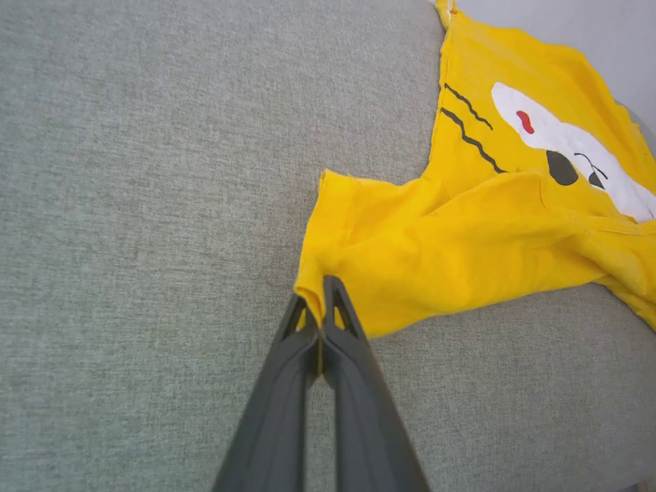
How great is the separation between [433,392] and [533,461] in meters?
0.082

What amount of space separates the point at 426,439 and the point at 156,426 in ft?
0.404

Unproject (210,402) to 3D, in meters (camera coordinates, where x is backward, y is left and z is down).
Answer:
(-0.133, 0.046, 0.061)

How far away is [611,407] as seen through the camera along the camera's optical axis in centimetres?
22.7

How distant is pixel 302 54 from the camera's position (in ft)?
0.697

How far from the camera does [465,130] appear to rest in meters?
0.241

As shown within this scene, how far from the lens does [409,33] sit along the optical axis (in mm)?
283

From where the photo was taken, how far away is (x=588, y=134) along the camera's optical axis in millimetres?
329

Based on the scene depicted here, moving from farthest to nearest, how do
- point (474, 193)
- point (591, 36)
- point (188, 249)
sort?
point (591, 36), point (474, 193), point (188, 249)

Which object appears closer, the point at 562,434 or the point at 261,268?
the point at 261,268

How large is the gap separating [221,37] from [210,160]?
0.088m

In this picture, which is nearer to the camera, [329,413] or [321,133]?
[329,413]

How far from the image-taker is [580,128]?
32.7 cm

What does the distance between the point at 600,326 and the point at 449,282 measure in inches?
6.66

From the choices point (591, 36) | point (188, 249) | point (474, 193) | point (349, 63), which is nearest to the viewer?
point (188, 249)

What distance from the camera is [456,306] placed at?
163mm

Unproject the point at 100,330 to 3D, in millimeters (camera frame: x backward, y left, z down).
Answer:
(-126, 85, 32)

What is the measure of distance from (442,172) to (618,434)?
22.0cm

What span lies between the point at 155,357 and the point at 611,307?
0.309m

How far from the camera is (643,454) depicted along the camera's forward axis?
0.236 metres

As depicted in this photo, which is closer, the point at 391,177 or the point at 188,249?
the point at 188,249

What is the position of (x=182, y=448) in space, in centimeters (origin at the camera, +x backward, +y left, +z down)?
(-12.6, 5.4, 7.5)

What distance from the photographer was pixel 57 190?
132 mm
